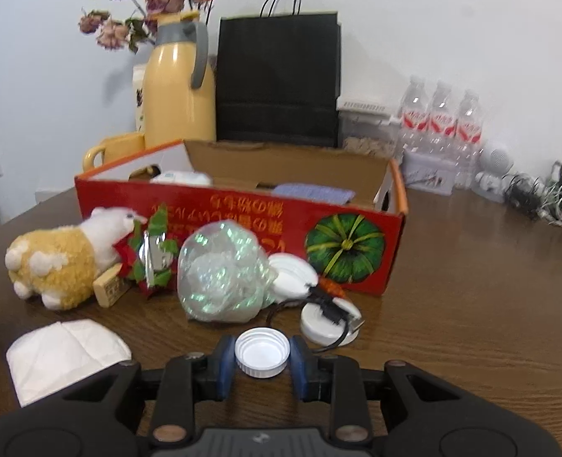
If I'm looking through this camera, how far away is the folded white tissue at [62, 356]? approx. 13.9 cm
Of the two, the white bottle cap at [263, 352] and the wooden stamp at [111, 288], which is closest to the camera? the white bottle cap
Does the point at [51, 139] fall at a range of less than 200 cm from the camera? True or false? true
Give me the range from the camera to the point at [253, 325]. approx. 19.8 cm
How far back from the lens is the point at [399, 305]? approx. 22.8 cm
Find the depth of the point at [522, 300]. approx. 23.8 cm
